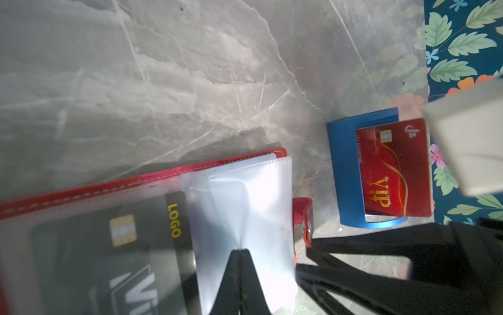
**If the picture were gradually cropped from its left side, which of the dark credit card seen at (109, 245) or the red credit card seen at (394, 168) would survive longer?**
The red credit card

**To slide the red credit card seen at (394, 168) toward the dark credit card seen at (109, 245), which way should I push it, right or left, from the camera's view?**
Left

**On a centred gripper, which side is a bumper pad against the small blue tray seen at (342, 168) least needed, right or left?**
Left

